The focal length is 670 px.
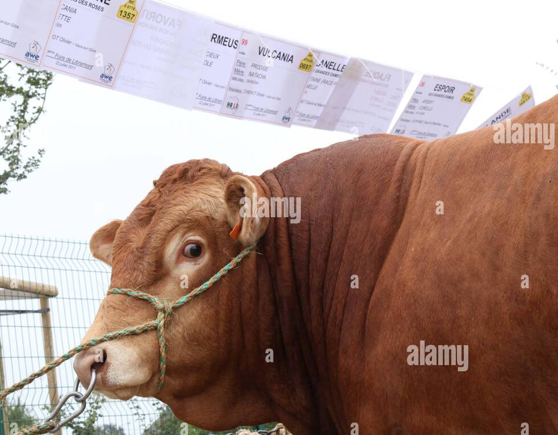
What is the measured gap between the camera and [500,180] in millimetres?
2211

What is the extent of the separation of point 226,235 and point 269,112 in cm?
252

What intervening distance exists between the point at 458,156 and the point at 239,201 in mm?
953

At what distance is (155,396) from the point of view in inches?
114

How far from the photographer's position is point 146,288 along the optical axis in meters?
2.85

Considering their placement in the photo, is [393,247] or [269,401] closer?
[393,247]

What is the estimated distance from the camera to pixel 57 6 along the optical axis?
167 inches

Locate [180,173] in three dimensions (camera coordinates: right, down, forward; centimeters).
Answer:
(-46, -20, 310)

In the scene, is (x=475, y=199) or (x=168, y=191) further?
(x=168, y=191)

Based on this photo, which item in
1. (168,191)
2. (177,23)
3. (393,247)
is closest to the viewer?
(393,247)

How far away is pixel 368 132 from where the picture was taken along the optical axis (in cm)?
599

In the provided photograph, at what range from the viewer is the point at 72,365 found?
8.80ft

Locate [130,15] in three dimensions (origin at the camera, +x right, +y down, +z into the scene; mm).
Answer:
(-995, -1351, 4504)

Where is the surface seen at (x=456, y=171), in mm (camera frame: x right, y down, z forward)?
(641, -165, 2430)

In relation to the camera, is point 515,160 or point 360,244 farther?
point 360,244

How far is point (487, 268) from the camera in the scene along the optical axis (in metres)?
2.08

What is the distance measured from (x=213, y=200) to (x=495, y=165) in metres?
1.25

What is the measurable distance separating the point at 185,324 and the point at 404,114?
400 centimetres

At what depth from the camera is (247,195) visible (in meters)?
2.87

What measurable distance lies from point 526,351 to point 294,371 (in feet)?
4.11

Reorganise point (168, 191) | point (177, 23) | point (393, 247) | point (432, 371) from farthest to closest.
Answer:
point (177, 23), point (168, 191), point (393, 247), point (432, 371)

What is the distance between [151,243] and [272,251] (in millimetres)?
537

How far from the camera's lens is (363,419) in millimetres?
2465
